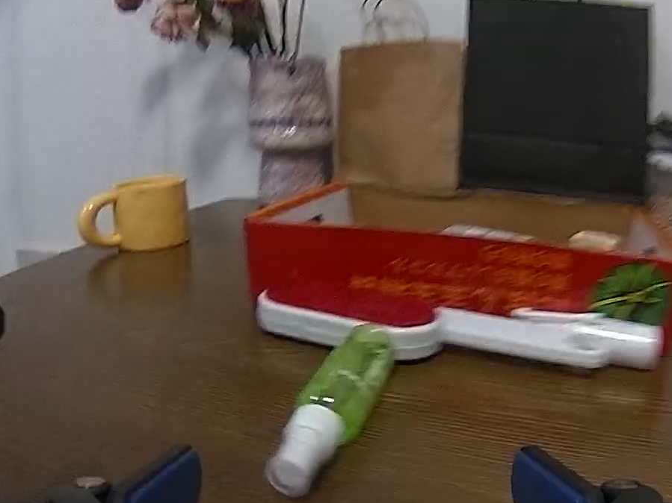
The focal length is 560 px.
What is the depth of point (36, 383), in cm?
31.9
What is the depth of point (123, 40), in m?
0.984
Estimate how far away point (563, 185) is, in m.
0.684
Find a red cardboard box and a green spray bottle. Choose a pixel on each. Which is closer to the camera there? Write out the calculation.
Red cardboard box: pixel (347, 236), depth ≈ 39.4 cm
Green spray bottle: pixel (339, 397), depth ≈ 26.5 cm
Depths: 26.5 < 39.4
Answer: green spray bottle
